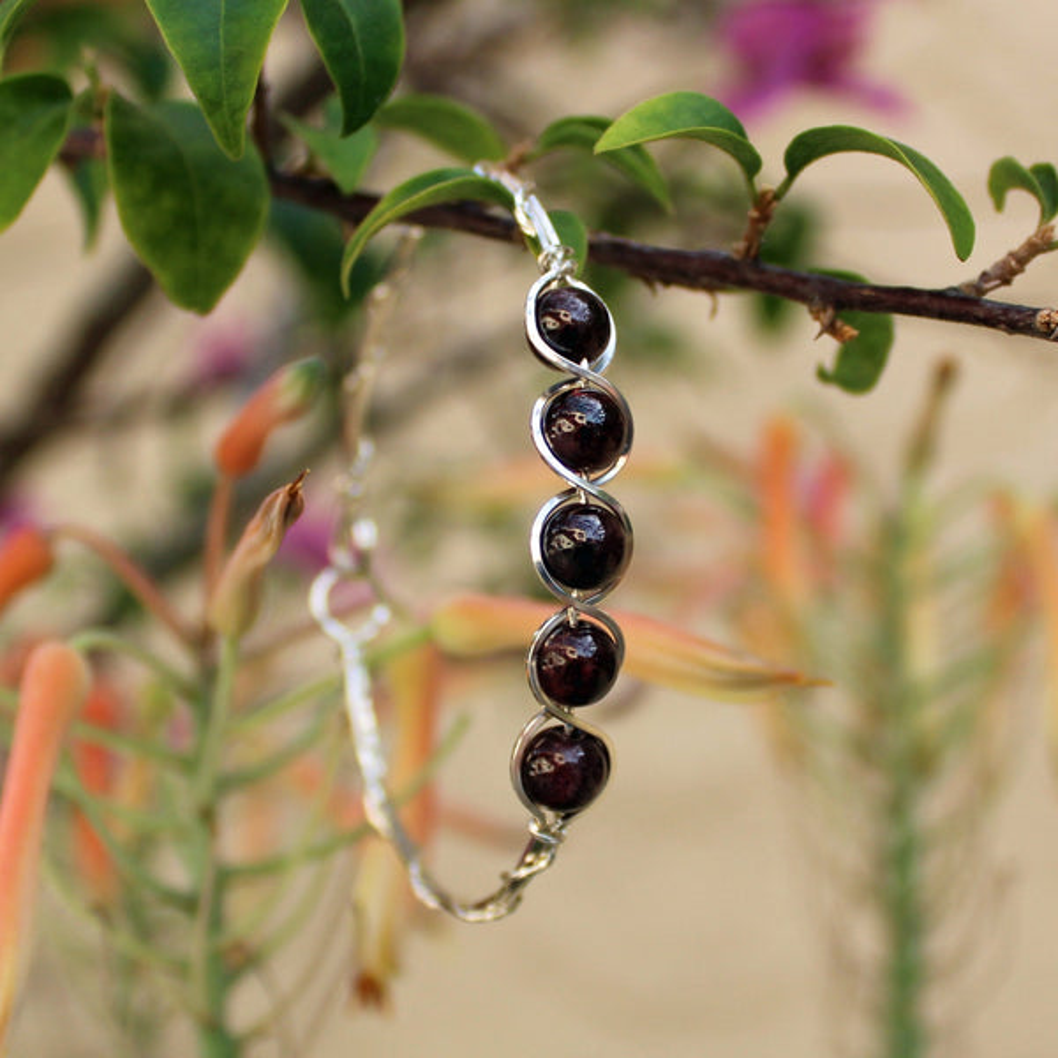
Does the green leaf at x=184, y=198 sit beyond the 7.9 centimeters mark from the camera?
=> yes
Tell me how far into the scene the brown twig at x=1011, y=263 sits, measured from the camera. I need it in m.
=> Maybe 0.162 meters.
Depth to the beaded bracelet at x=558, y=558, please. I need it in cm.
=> Approximately 16.7 centimeters.
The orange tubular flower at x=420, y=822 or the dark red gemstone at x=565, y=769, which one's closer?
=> Should be the dark red gemstone.
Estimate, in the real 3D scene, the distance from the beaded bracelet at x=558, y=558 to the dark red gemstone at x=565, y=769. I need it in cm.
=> I get 1.9 centimeters.
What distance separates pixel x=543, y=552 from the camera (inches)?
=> It's 6.6 inches away.
